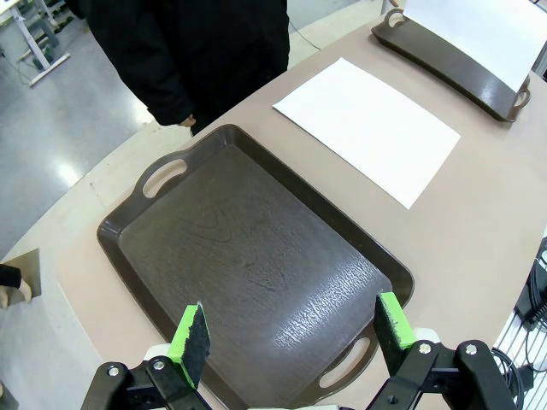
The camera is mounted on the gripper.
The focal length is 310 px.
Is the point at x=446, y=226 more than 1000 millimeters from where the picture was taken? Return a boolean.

false

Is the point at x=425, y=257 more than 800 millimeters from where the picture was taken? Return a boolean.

false

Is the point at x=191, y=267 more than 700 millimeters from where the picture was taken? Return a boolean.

false

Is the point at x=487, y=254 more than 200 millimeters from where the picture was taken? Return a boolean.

true

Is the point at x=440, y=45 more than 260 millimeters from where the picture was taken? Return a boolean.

true

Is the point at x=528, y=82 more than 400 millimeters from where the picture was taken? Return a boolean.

true

